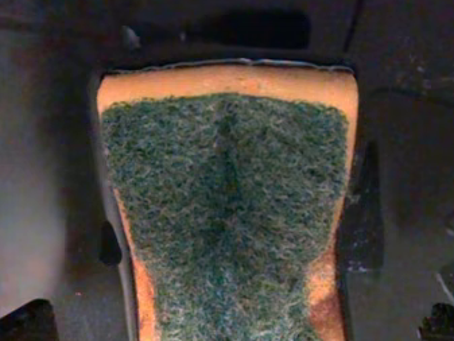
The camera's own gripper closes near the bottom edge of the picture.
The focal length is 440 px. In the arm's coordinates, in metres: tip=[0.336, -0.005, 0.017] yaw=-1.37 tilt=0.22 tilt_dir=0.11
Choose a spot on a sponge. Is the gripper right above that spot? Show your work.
Sponge: pixel (227, 252)
Where the gripper would land: (236, 327)
Offset right in the image ≈ -0.002 m
Offset up in the image ≈ 0.018 m
Image right, in the arm's axes = (cos(yaw), sin(yaw)) = (cos(-1.37), sin(-1.37)) = (0.199, -0.980)
Image up, in the arm's axes = (-sin(yaw), cos(yaw)) = (0.980, 0.199)
Move = offset right * image right + offset up * image up = -0.002 * (0.199, -0.980) + 0.018 * (0.980, 0.199) = (0.017, 0.006) m
Target = tip + move = (0.336, -0.005) + (0.017, 0.006) = (0.353, 0.001) m
Distance to move = sqrt(0.017^2 + 0.006^2) = 0.018 m
Lined up (within 0.02 m)? 0.018 < 0.02, so yes
